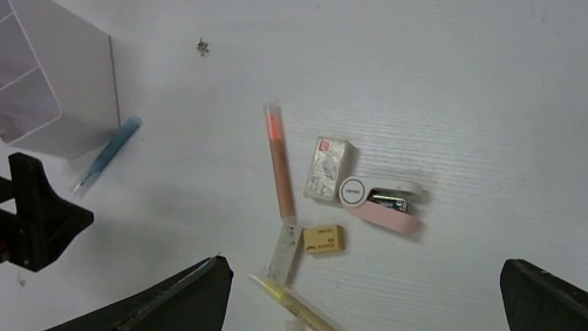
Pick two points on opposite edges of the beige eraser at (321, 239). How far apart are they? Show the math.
Physical span ≈ 3.6 cm
Edge pixels: (303, 242), (343, 237)
Apparent span = √((343 - 303)² + (242 - 237)²) = 40 px
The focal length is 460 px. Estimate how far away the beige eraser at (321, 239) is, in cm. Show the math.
Distance from the camera = focal length × physical span / apparent span = 460 × 3.6 / 40 = 41.4 cm
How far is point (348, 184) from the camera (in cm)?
37.8
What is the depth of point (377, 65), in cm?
41.6
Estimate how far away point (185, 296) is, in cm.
11.4
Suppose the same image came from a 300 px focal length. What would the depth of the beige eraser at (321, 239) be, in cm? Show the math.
Distance from the camera = focal length × physical span / apparent span = 300 × 3.6 / 40 = 27.0 cm
